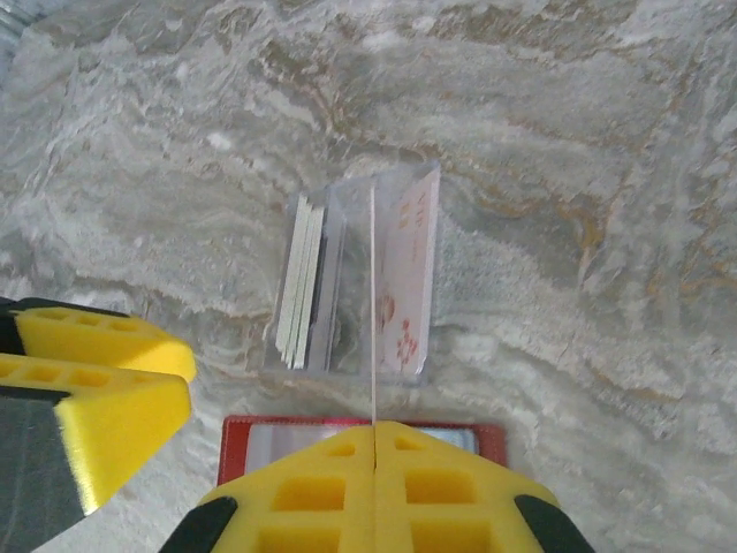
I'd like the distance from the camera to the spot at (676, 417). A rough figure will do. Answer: 0.19 meters.
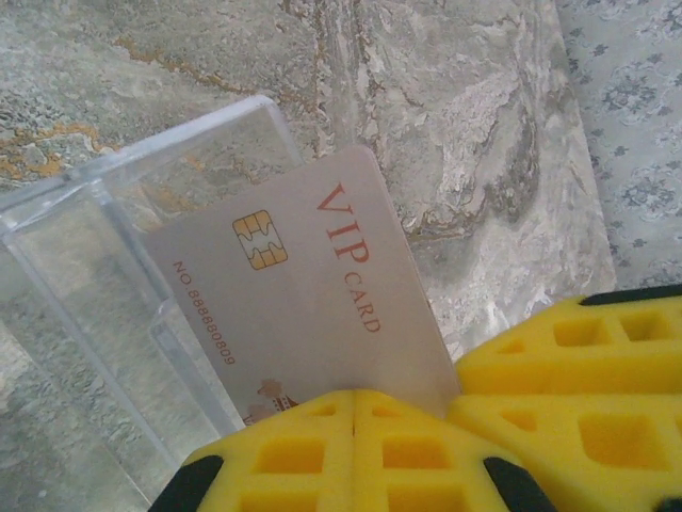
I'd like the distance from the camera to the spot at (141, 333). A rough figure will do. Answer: 0.12 meters.
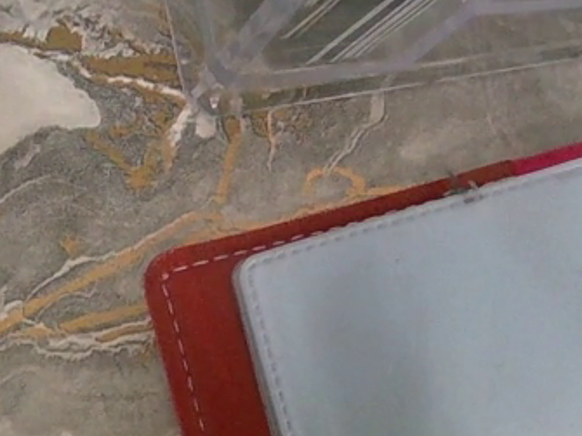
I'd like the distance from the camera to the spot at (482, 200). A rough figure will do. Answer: 0.10 meters.
